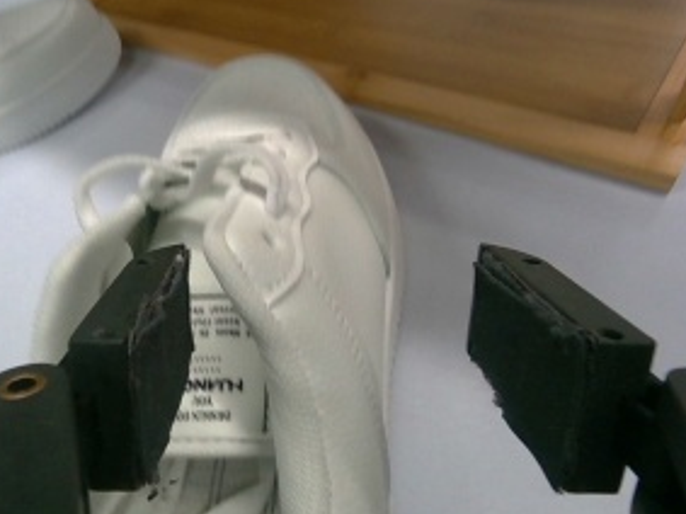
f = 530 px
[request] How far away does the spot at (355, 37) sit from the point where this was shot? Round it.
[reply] 13 in.
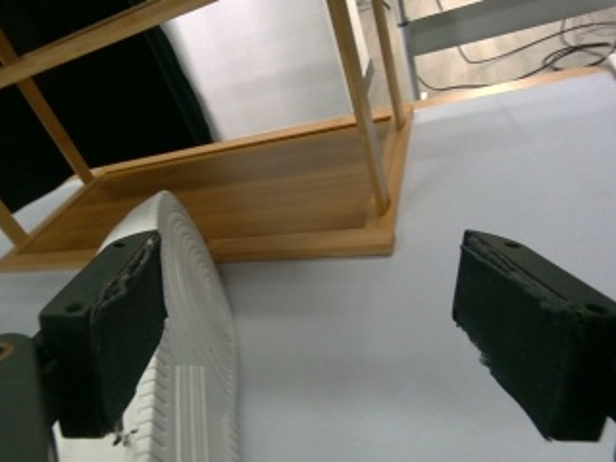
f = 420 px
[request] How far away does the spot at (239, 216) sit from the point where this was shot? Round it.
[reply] 15 in.
